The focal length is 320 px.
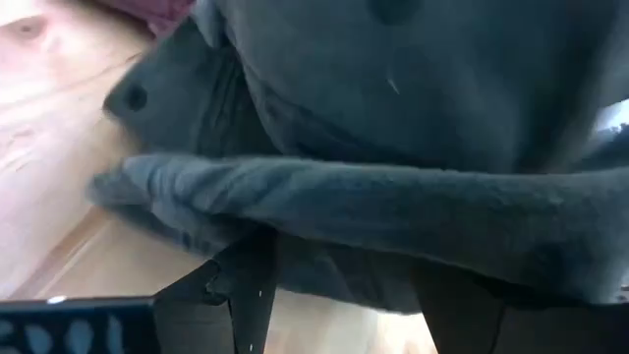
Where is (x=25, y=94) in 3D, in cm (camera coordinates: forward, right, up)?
(12.2, -11.3, 3.3)

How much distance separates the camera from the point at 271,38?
0.09 metres

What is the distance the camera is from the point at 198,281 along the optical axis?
0.208 feet

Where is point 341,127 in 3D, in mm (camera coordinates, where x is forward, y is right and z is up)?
(91, 7, 15)

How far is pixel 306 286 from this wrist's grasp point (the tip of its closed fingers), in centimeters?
3.0

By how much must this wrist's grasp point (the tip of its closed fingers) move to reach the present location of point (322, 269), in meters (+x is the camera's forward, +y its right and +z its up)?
(0.009, -0.008, -0.014)

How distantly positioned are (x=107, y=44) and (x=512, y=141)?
0.17m

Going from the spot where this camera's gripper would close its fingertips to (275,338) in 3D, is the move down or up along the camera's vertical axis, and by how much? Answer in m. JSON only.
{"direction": "down", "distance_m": 0.069}

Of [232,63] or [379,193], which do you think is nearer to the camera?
[379,193]

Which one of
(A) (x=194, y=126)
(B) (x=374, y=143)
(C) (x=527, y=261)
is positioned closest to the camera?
(C) (x=527, y=261)

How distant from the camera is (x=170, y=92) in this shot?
120 millimetres

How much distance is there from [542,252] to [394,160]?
0.136ft

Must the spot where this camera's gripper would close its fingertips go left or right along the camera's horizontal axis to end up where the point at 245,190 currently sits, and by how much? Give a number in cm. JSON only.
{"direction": "left", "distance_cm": 2.9}

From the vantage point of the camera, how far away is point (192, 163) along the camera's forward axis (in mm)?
96

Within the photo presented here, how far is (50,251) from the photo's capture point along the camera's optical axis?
0.378 ft

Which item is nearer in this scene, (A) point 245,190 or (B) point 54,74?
(A) point 245,190

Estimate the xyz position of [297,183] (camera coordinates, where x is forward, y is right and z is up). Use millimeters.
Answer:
(79, -5, -1)

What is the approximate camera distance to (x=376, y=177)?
7.2cm

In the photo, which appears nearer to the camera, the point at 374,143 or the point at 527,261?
the point at 527,261

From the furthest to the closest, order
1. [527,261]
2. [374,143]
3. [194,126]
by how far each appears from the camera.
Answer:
[194,126]
[374,143]
[527,261]

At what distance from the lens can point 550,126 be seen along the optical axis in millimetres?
80

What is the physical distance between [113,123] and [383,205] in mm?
133

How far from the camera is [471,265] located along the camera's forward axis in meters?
0.07

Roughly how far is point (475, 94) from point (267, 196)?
0.192ft

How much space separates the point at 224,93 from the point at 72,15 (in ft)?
0.30

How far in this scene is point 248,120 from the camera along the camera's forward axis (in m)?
0.12

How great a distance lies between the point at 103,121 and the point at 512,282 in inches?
6.39
